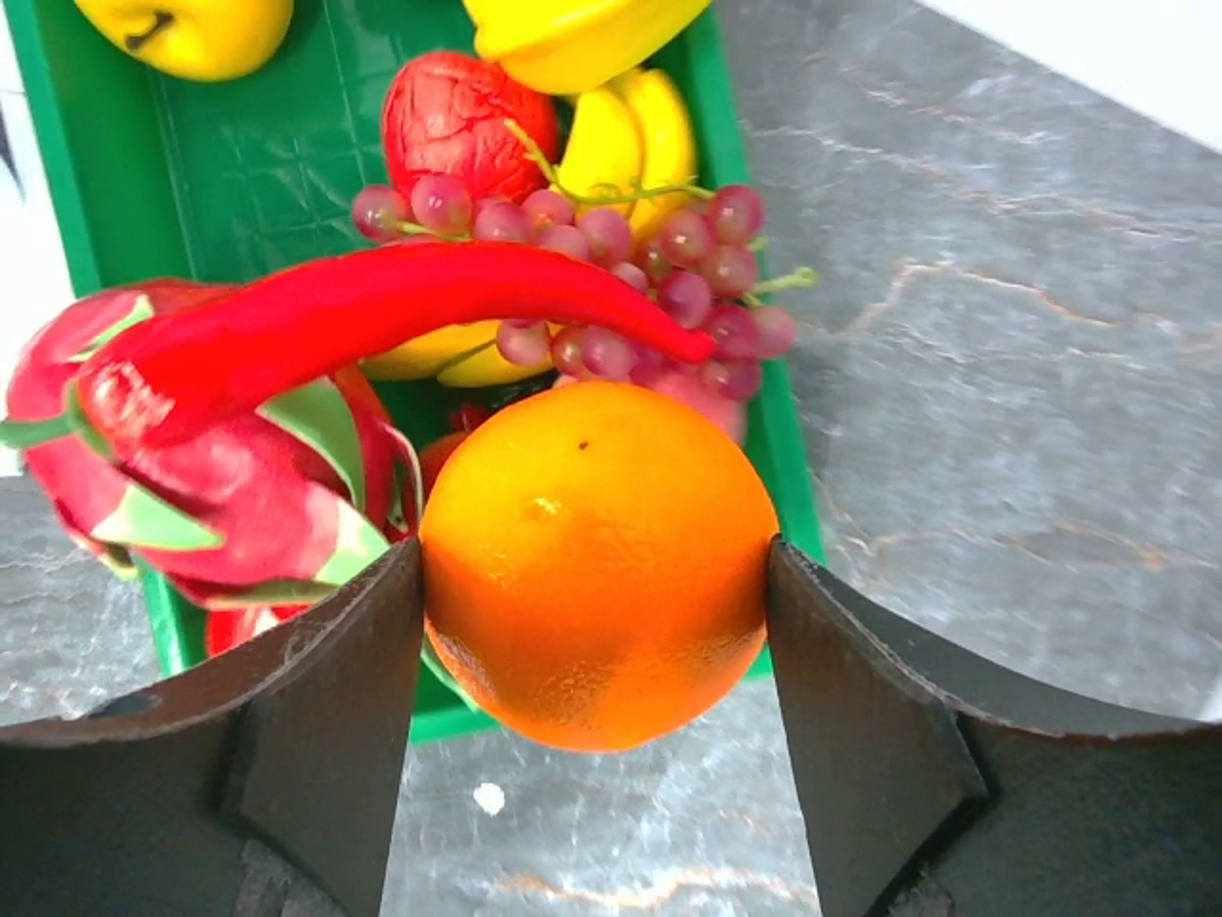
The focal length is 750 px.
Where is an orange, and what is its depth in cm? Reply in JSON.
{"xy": [600, 526], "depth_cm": 12.9}
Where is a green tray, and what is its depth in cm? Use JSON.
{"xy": [188, 180], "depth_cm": 32.3}
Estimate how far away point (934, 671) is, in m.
0.084
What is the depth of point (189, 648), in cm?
27.5
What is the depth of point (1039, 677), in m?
0.332
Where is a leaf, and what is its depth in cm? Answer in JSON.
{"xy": [312, 411], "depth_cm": 20.4}
